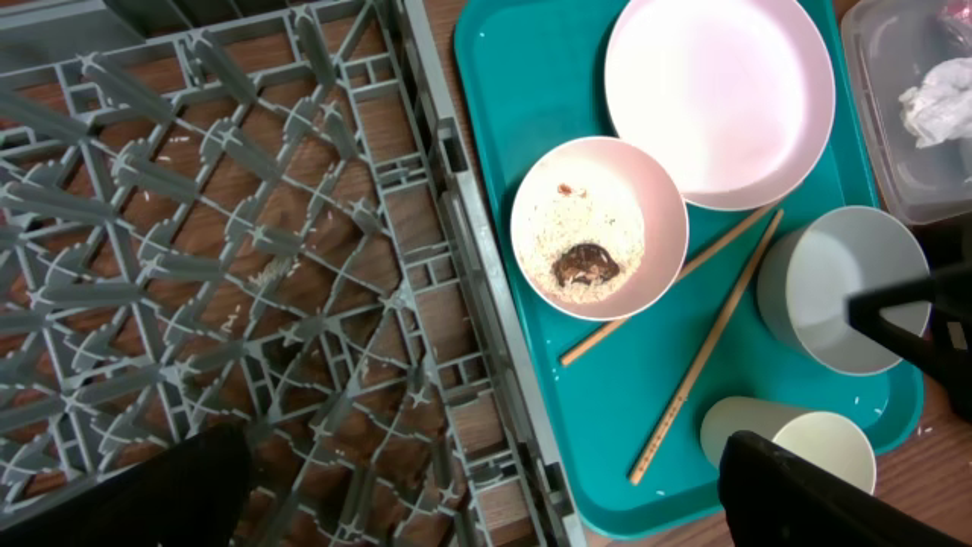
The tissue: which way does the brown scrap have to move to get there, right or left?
Right.
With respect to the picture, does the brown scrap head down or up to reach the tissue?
Up.
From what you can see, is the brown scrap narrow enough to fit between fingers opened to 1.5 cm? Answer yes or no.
No.
